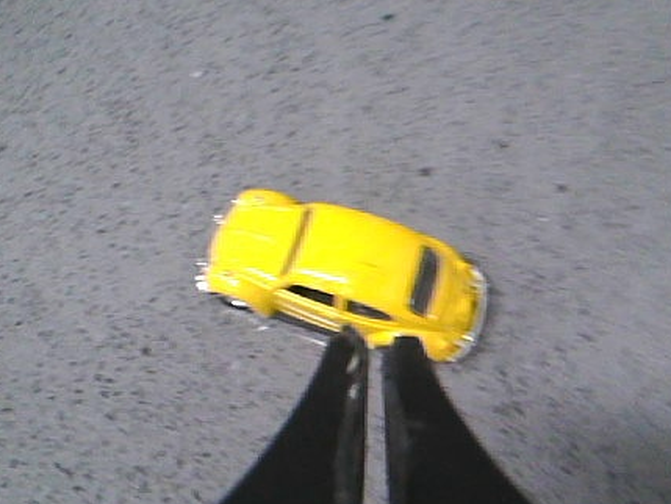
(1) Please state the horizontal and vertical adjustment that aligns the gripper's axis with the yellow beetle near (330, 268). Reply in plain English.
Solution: The sideways and vertical offset from the gripper's axis to the yellow beetle near (330, 268) is 13 millimeters to the left and 56 millimeters down.
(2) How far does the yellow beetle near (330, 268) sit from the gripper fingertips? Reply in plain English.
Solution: The Euclidean distance from the gripper fingertips to the yellow beetle near (330, 268) is 161 millimeters.
